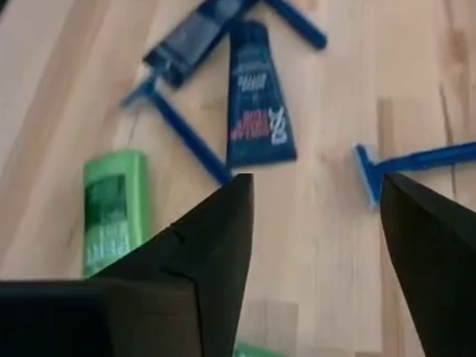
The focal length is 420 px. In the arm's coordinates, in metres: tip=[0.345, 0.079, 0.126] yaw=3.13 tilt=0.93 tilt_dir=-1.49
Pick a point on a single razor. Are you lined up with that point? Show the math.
Single razor: pixel (440, 157)
Spot straight below the gripper: (339, 295)
Error right in the image: about 0.067 m
Error up in the image: about 0.078 m
Image right, in the arm's axes = (cos(yaw), sin(yaw)) = (cos(3.13), sin(3.13)) = (-1.000, 0.012)
Image up, in the arm's axes = (-sin(yaw), cos(yaw)) = (-0.012, -1.000)
Move = error right * image right + error up * image up = 0.067 * (-1.000, 0.012) + 0.078 * (-0.012, -1.000) = (-0.068, -0.077) m
Goal = tip + move = (0.345, 0.079) + (-0.068, -0.077) = (0.277, 0.002) m
Length of the move = sqrt((-0.068)^2 + (-0.077)^2) = 0.103 m
Lined up (within 0.02 m)? 0.103 >= 0.02, so no
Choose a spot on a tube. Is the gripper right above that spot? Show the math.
Tube: pixel (258, 103)
Spot straight below the gripper: (339, 295)
Error right in the image: about -0.045 m
Error up in the image: about 0.117 m
Image right, in the arm's axes = (cos(yaw), sin(yaw)) = (cos(3.13), sin(3.13)) = (-1.000, 0.012)
Image up, in the arm's axes = (-sin(yaw), cos(yaw)) = (-0.012, -1.000)
Move = error right * image right + error up * image up = -0.045 * (-1.000, 0.012) + 0.117 * (-0.012, -1.000) = (0.044, -0.118) m
Goal = tip + move = (0.345, 0.079) + (0.044, -0.118) = (0.389, -0.039) m
Length of the move = sqrt(0.044^2 + (-0.118)^2) = 0.126 m
Lined up (within 0.02 m)? 0.126 >= 0.02, so no
